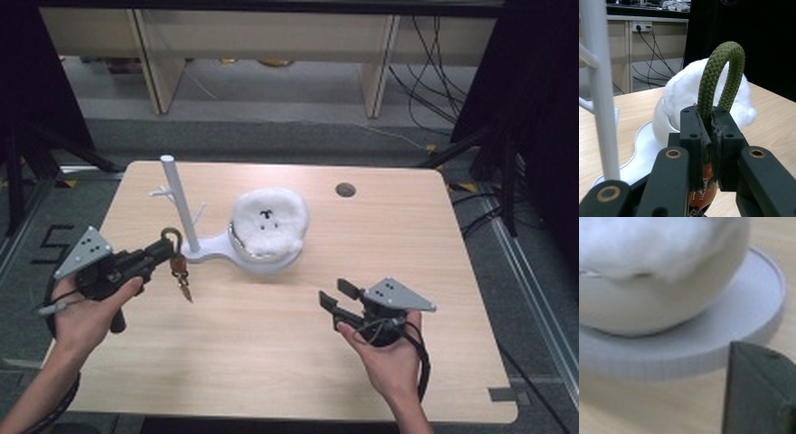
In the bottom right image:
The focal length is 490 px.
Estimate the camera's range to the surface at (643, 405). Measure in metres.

around 0.268 metres

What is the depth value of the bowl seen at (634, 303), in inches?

around 10.0 inches

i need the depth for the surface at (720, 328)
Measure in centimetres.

around 30.2 centimetres

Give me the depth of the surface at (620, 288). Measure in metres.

around 0.245 metres

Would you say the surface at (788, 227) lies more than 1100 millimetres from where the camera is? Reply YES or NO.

NO

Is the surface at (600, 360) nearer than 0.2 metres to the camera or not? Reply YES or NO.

NO

